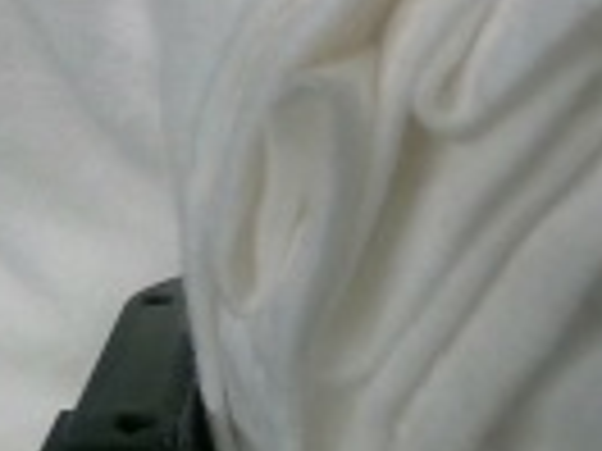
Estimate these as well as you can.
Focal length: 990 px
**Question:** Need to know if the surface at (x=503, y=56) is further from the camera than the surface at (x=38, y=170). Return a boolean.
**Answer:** false

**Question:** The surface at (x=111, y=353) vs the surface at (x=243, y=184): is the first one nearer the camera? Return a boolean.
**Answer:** false

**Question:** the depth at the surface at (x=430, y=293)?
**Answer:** 61 mm

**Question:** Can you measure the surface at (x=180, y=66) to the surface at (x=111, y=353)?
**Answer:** 29 mm

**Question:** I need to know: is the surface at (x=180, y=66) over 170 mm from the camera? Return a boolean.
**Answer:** false

